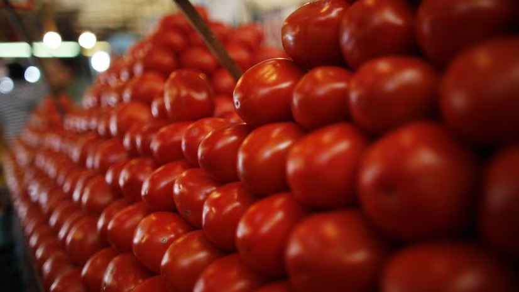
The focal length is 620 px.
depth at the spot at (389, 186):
29.7 centimetres.
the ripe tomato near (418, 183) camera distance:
29.1 centimetres.
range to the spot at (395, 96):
31.9 centimetres.
